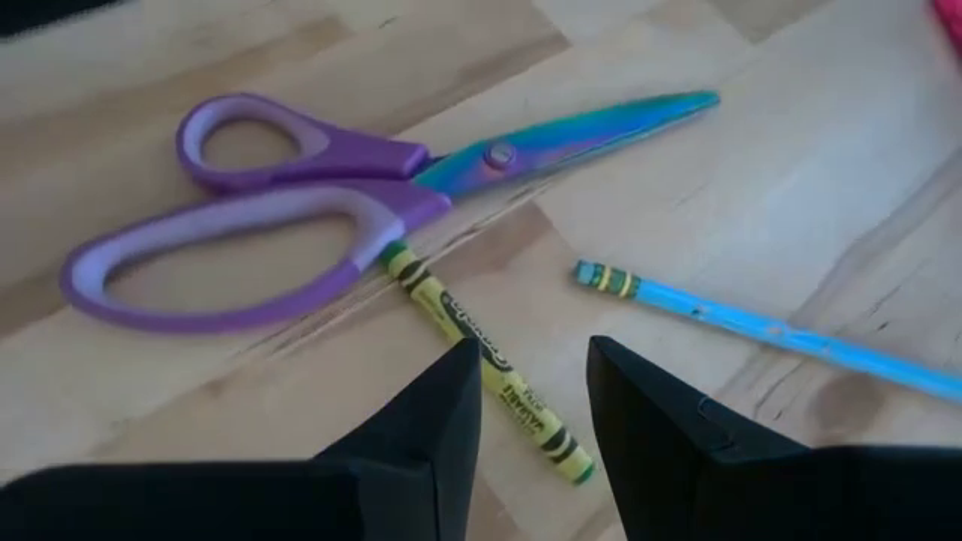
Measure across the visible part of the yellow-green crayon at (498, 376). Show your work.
Physical size ≈ 8.9 cm
Edges: (388, 248), (587, 479)
Size in the image = √((587 - 388)² + (479 - 248)²) = 305 px
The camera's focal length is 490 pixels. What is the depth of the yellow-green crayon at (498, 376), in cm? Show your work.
Depth = focal length · physical size / size in the image = 490 · 8.9 / 305 = 14.3 cm
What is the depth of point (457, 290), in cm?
15.6
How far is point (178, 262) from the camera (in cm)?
15.0
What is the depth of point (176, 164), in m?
0.160
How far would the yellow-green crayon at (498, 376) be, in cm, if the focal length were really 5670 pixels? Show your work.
Depth = focal length · physical size / size in the image = 5670 · 8.9 / 305 = 165.5 cm
